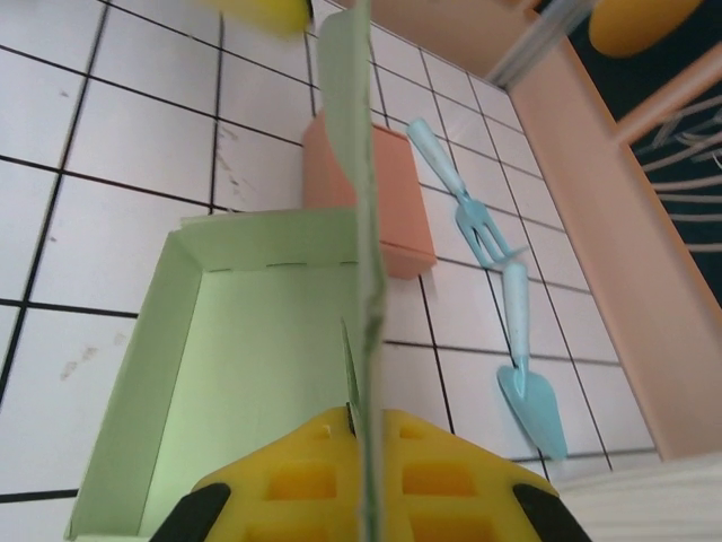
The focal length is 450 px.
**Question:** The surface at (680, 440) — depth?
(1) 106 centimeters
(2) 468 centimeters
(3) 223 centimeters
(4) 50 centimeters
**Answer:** 4

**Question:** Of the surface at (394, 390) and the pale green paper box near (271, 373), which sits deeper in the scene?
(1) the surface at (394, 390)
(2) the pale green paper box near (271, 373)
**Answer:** 1

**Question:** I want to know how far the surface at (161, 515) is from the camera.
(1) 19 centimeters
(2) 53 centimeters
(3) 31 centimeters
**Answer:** 1

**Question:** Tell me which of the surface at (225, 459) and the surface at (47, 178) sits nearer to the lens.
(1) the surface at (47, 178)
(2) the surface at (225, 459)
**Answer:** 2

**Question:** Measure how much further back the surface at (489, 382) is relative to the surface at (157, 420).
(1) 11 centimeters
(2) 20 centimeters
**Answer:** 2

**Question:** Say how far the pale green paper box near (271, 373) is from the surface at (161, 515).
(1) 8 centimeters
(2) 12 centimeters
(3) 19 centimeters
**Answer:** 1

